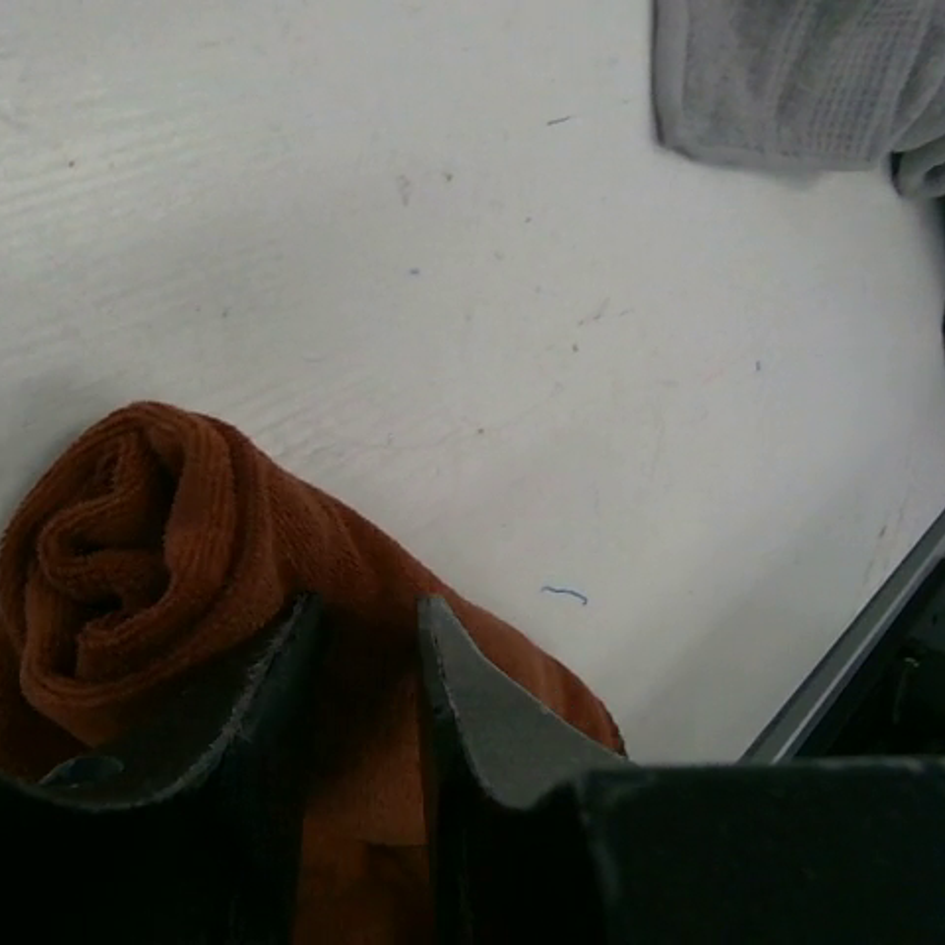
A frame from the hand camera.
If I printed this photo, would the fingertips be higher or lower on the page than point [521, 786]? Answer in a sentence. In the photo, the fingertips appear higher than point [521, 786].
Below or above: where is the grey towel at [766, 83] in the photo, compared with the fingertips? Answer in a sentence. The grey towel at [766, 83] appears above the fingertips in the photo.
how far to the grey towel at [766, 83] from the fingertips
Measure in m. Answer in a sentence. The grey towel at [766, 83] lies roughly 0.249 m from the fingertips.
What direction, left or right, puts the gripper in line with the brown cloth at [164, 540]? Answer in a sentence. The brown cloth at [164, 540] is positioned to the gripper's left.
